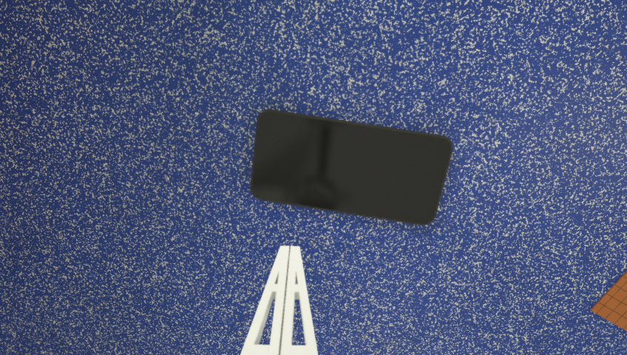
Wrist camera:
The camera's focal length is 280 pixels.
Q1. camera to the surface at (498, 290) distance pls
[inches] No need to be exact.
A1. Approx. 9 inches.

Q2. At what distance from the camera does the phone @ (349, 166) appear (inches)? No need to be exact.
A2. Approx. 8 inches.

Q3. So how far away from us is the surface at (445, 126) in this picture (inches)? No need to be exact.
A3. Approx. 8 inches.

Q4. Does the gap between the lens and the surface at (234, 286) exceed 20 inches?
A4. Nope.

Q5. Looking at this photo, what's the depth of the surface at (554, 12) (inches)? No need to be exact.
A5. Approx. 7 inches.

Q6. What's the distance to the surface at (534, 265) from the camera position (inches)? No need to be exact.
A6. Approx. 9 inches.

